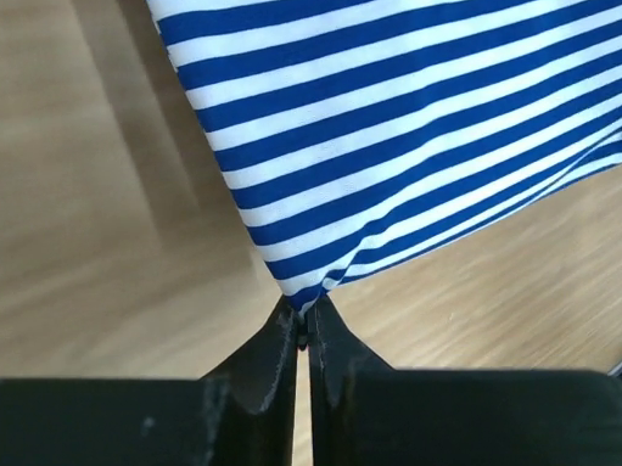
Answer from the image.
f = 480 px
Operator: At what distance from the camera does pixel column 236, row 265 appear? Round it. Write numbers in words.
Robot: Sixteen centimetres
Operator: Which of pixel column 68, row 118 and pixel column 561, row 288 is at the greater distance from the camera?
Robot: Pixel column 561, row 288
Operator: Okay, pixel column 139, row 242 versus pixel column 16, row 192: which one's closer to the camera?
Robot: Pixel column 16, row 192
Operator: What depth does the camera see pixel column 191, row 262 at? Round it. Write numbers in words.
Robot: Fifteen centimetres
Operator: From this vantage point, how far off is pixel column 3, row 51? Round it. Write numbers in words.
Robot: Eleven centimetres
